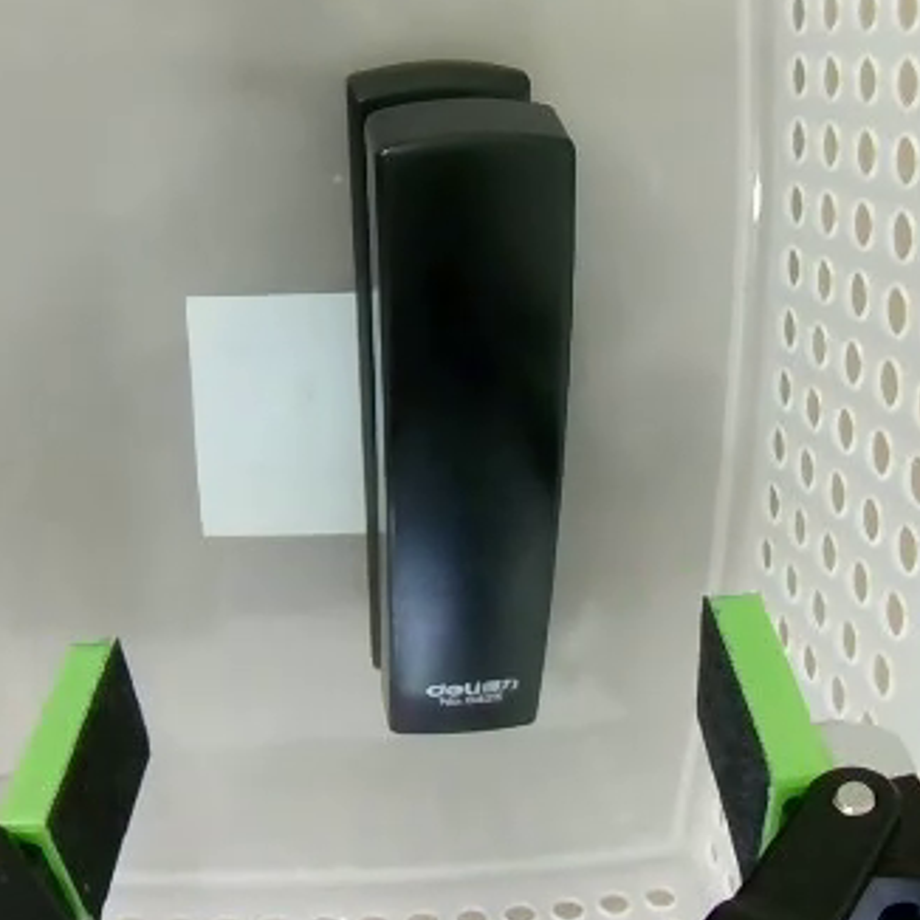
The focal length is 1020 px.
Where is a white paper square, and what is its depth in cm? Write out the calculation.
Location: (272, 410)
Edge pixels: (271, 294), (280, 537)
Apparent size = √((280 − 271)² + (537 − 294)²) = 243 px
Real size ≈ 5.0 cm
Depth = focal length × real size ÷ apparent size = 1020 × 5.0 ÷ 243 = 21.0 cm
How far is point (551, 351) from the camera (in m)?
0.143
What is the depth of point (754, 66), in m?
0.181
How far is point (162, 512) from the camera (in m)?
0.205
